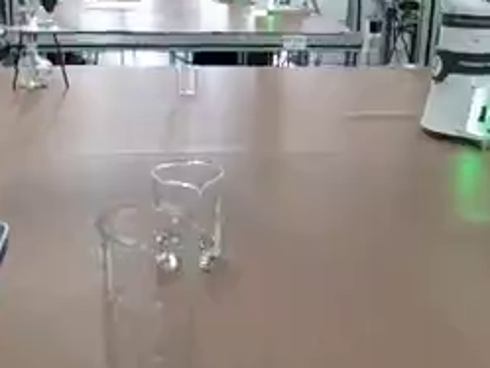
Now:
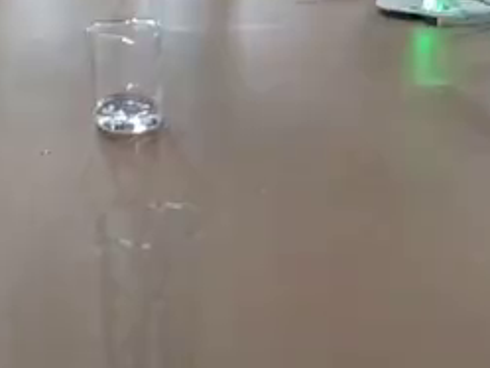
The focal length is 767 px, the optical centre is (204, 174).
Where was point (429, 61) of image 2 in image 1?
[474, 190]
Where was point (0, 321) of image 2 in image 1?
out of view
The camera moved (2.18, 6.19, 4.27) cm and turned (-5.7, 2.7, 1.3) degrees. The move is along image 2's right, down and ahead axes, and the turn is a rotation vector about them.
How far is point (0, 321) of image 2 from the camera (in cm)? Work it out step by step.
Same point in image 1: out of view, so can't triangulate
Estimated depth ~ 46.0 cm
